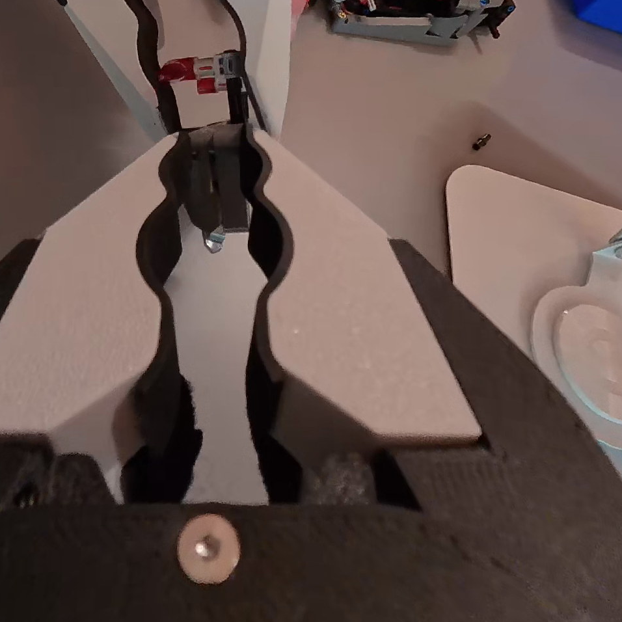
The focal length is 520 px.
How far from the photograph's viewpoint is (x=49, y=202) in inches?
9.03

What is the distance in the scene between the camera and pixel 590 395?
31.5 cm

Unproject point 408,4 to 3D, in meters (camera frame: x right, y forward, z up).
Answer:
(0.072, 0.364, 0.228)

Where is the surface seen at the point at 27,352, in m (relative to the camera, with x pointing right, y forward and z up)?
(-0.040, 0.070, -0.005)

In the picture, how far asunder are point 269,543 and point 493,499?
2.6 centimetres

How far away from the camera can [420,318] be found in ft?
0.281

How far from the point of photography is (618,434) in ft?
1.047

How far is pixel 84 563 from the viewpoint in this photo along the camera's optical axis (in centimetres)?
5.2

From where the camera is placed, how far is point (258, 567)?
0.055 metres

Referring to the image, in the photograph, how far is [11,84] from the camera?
0.234 meters

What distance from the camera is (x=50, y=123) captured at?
0.239 meters

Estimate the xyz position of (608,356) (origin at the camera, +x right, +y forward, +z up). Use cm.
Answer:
(15.3, 32.9, -1.5)

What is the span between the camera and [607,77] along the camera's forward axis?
451 millimetres
